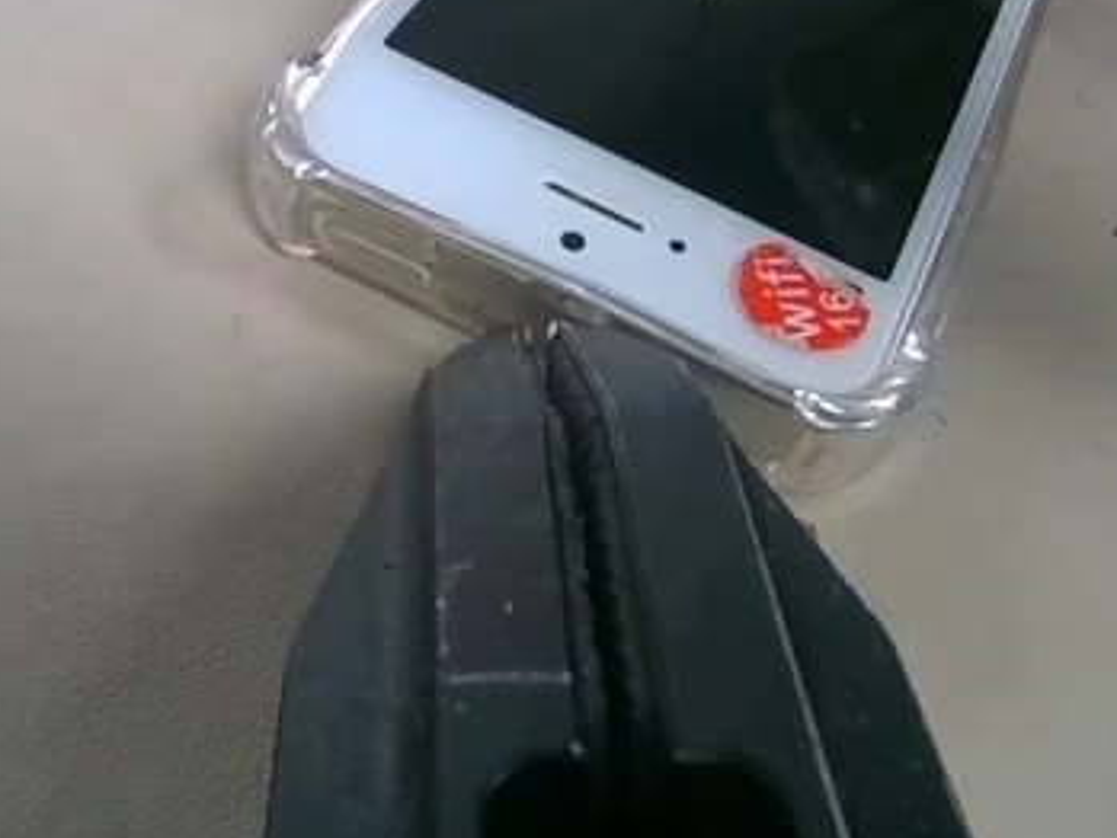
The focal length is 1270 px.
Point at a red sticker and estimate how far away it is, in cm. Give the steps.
Position in the image: (795, 305)
Edges: (741, 268), (857, 341)
Apparent span = √((857 - 741)² + (341 - 268)²) = 137 px
True span ≈ 1.1 cm
Distance from the camera = focal length × true span / apparent span = 1270 × 1.1 / 137 = 10.2 cm
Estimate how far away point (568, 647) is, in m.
0.06
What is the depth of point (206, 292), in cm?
10.5
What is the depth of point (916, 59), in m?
0.13
